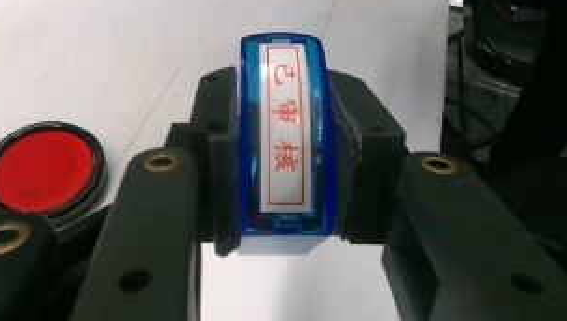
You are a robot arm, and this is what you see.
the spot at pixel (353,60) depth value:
13.2 inches
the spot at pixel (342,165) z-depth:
3.8 inches
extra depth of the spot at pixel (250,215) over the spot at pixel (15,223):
1.4 inches
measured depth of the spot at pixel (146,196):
2.7 inches
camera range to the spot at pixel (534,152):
17.2 inches
